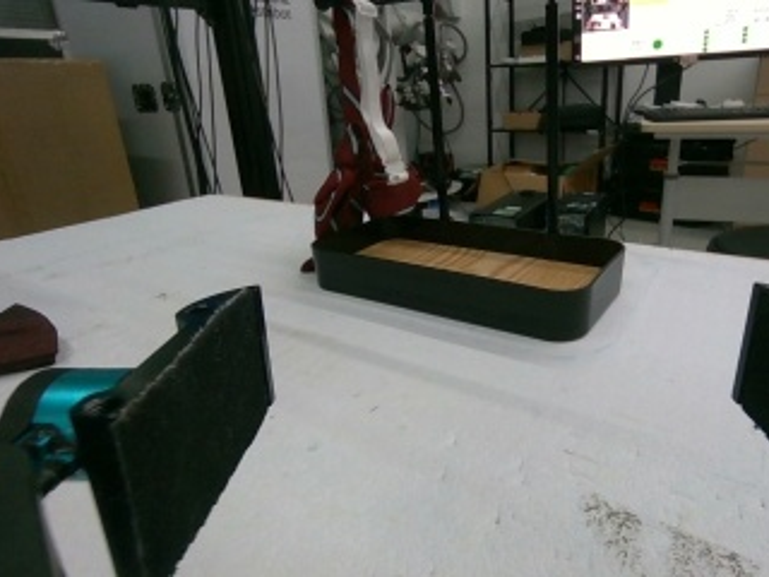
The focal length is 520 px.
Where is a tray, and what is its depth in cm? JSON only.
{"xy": [402, 270], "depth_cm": 31.8}
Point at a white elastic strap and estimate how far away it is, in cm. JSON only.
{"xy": [385, 143], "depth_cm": 36.5}
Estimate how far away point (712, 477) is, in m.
0.182
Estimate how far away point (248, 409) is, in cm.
9.1
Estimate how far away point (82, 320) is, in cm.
33.3
